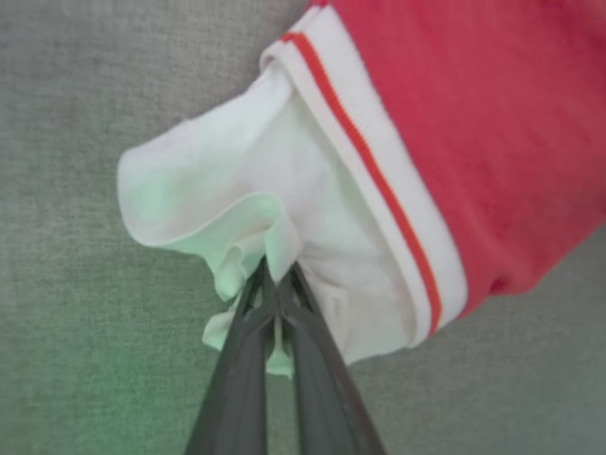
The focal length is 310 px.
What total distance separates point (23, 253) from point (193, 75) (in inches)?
2.74

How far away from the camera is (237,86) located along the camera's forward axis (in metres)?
0.091

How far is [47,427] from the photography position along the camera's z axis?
0.085m

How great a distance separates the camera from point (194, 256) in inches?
3.62

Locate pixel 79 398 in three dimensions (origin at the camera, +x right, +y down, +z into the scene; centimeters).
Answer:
(-6.7, 5.1, 8.7)

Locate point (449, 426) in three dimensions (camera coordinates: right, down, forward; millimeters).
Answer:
(59, 81, 129)

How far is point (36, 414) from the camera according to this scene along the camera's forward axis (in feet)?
0.274

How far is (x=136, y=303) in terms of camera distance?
89mm

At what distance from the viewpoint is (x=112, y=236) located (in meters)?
0.085

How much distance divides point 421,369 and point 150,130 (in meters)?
0.127

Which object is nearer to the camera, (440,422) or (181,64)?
(181,64)

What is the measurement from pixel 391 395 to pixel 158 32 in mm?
145

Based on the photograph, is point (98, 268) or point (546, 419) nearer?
point (98, 268)

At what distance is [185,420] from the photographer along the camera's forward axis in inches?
3.84

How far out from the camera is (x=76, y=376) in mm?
86

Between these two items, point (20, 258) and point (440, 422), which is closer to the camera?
point (20, 258)

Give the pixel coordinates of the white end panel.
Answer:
(204, 177)
